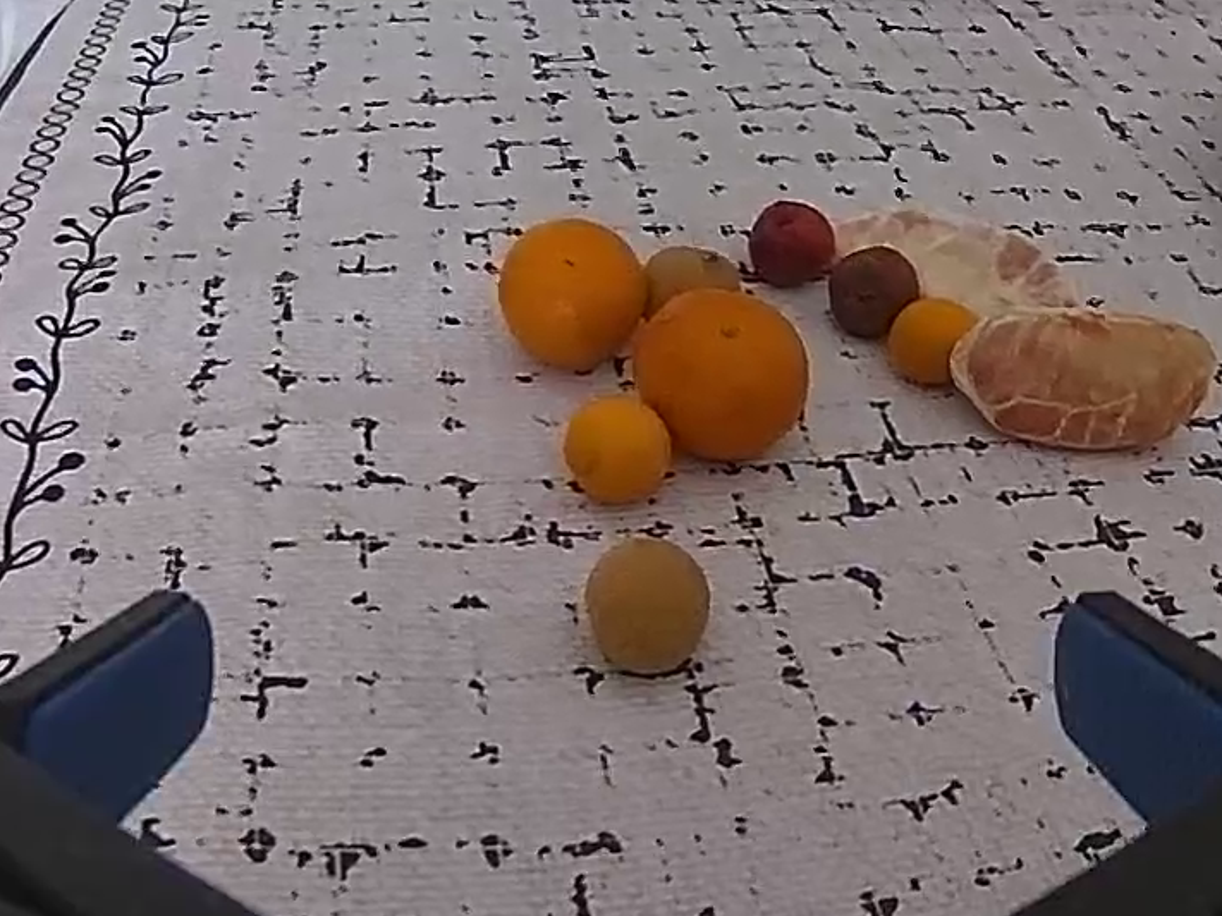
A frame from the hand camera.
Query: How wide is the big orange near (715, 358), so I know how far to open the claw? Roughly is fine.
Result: 4 cm
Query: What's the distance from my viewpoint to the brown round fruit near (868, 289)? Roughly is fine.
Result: 36 cm
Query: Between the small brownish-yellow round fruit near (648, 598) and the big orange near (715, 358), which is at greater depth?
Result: the big orange
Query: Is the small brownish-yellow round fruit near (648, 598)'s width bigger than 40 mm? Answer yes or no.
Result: no
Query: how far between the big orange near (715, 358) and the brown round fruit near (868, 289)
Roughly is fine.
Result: 7 cm
